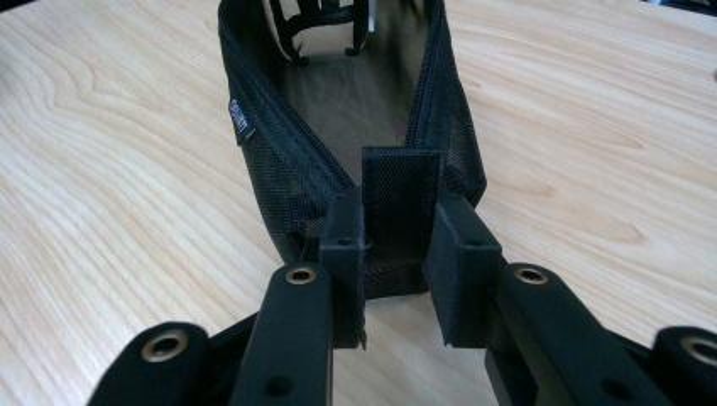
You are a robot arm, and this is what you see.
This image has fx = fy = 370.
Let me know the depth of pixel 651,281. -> approximately 15.3 centimetres
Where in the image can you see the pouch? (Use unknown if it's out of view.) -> 339,93
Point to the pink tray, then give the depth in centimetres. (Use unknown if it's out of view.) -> unknown
